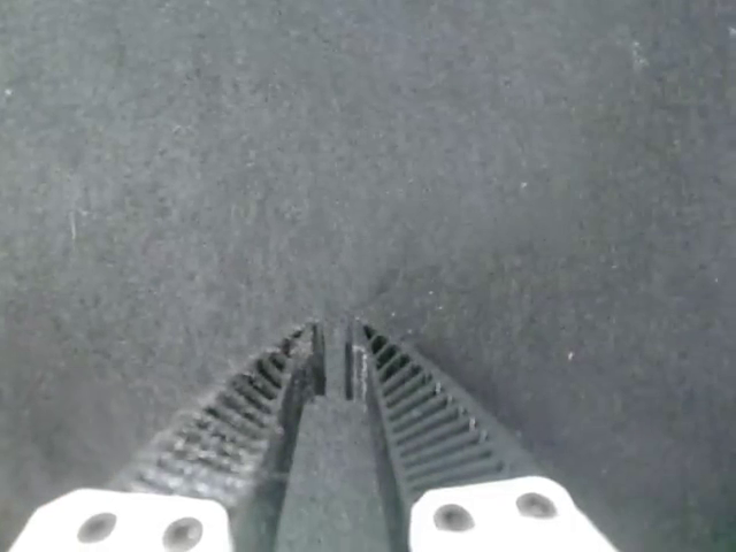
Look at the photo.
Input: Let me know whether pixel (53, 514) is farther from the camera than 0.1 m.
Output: No.
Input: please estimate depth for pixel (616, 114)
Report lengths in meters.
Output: 0.15 m.
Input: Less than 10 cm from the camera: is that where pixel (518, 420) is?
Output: No.
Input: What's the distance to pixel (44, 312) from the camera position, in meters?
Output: 0.15 m.
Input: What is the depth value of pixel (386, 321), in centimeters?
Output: 15 cm.
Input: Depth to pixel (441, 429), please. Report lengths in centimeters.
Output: 9 cm.
